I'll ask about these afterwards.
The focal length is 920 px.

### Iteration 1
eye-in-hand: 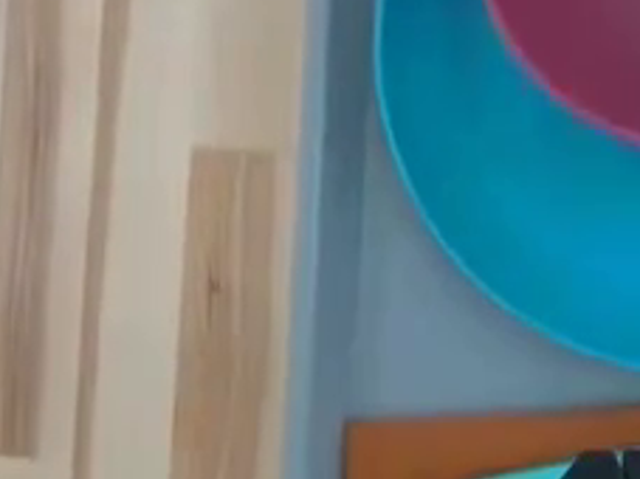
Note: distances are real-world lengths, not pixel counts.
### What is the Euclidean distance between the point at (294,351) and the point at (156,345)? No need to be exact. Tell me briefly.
Roughly 7 centimetres.

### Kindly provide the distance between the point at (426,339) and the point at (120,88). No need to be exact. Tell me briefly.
17 centimetres or so.

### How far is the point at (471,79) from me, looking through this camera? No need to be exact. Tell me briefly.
37 centimetres.

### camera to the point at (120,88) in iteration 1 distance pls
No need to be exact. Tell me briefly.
Close to 43 centimetres.


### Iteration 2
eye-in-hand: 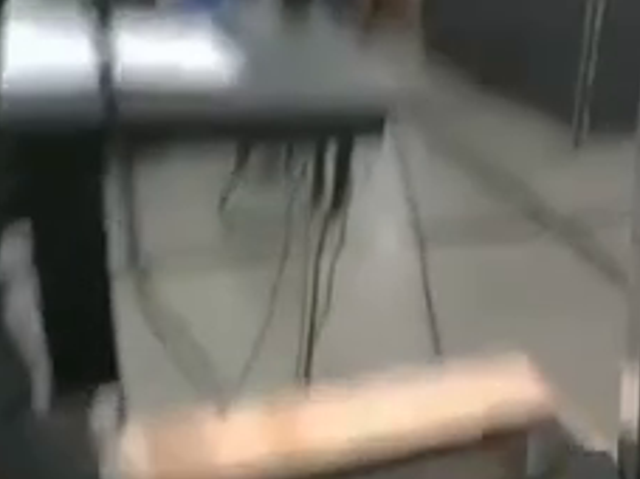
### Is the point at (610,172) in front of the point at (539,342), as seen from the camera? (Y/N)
N

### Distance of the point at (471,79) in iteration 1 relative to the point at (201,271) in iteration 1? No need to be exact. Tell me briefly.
Roughly 14 centimetres.

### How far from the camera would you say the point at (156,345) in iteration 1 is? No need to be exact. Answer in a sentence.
The depth is 41 centimetres.

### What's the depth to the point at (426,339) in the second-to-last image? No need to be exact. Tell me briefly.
37 centimetres, roughly.

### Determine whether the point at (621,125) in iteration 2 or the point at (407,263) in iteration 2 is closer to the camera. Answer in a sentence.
The point at (407,263) in iteration 2 sits closer.

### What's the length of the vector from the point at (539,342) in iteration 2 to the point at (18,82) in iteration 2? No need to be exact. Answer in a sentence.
I get 199 centimetres.

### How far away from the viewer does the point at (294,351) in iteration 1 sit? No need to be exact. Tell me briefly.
Maybe 37 centimetres.

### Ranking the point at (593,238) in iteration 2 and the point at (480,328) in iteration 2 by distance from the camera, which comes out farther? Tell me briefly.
The point at (593,238) in iteration 2, by depth.

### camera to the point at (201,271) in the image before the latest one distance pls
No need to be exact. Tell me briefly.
41 centimetres from the camera.

